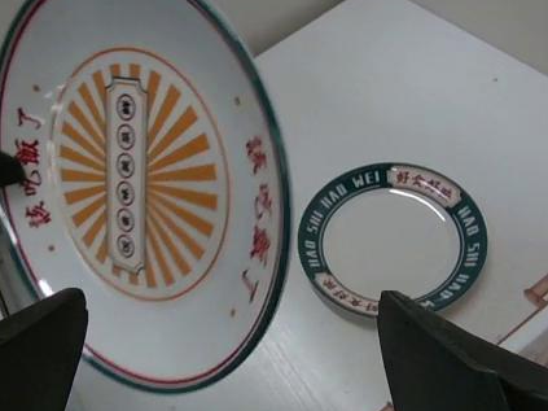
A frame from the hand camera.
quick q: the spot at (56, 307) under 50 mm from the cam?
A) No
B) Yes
A
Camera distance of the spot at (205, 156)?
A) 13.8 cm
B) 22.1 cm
B
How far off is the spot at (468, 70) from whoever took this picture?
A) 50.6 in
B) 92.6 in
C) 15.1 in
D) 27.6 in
D
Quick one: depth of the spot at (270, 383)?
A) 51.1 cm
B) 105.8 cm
A
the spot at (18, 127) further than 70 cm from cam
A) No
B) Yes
A
